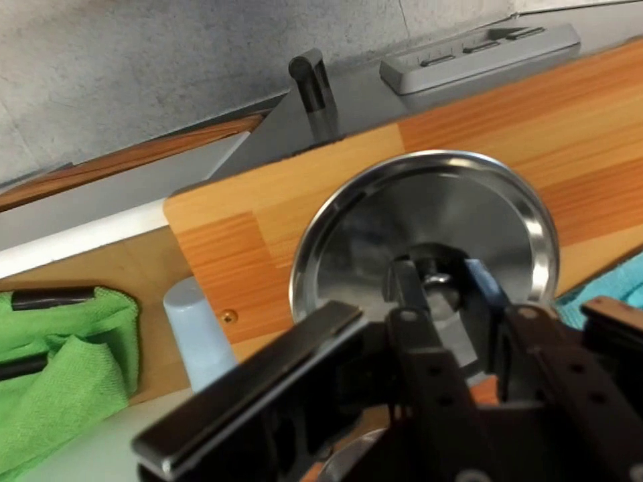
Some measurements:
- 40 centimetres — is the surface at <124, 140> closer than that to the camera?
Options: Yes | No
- No
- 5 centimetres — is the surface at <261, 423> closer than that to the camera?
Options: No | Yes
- No
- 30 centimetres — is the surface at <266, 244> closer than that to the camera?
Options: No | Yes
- Yes
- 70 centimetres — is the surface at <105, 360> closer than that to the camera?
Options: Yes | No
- Yes
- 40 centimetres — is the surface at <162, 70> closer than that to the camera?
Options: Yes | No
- No
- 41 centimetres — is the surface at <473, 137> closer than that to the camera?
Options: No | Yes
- Yes
